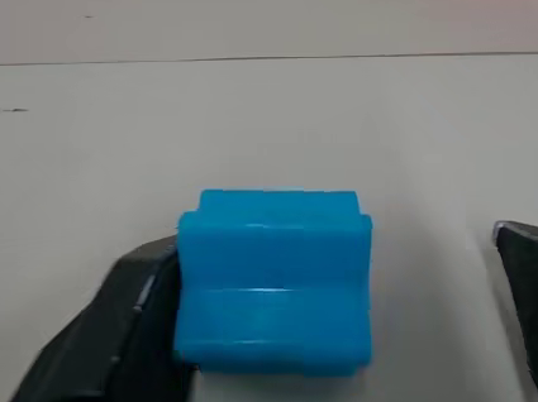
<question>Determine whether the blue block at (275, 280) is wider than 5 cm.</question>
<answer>no</answer>
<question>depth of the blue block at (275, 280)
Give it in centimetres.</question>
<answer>8</answer>
